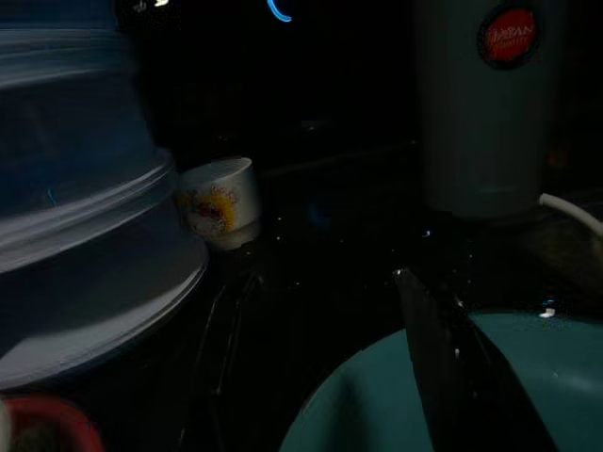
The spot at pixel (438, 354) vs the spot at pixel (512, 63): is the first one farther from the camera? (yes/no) No
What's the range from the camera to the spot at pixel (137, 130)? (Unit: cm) 33.8
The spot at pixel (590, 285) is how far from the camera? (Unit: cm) 27.8
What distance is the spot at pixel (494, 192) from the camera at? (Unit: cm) 35.9
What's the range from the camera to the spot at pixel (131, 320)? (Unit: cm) 29.3
